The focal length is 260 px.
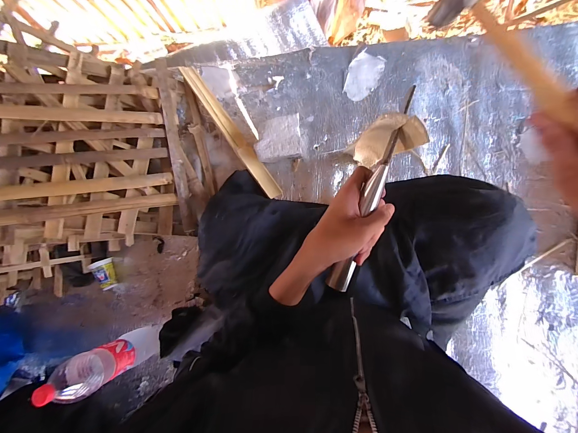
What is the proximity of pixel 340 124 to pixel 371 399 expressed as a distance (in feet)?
2.40

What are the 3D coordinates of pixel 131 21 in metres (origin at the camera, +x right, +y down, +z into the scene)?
(-0.971, -1.206, 1.606)

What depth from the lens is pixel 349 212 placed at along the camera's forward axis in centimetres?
32.9

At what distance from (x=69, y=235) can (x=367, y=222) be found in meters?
0.81

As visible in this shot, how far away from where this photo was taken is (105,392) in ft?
2.39

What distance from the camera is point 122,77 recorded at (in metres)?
0.77

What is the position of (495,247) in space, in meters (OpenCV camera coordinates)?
(0.394, 0.059, 0.492)

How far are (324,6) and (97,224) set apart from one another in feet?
4.04

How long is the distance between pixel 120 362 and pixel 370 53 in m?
1.09

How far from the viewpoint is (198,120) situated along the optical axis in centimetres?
83.1

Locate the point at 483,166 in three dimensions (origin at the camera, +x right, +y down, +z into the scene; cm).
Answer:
(53.7, -13.7, 71.1)

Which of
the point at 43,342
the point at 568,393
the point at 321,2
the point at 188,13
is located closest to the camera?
the point at 568,393

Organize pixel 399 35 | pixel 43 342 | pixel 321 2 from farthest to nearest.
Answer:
pixel 399 35 → pixel 321 2 → pixel 43 342

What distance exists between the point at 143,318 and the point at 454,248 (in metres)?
0.85

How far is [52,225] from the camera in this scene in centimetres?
67.0

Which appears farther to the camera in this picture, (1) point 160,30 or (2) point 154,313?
(1) point 160,30

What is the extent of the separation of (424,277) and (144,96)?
860 mm

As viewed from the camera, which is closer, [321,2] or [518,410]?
[518,410]

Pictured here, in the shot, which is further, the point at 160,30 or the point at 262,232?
the point at 160,30

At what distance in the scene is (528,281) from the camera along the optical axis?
25.84 inches

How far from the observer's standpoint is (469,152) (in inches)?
28.50

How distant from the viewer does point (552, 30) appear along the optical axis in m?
0.71

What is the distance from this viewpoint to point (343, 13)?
1.21 meters
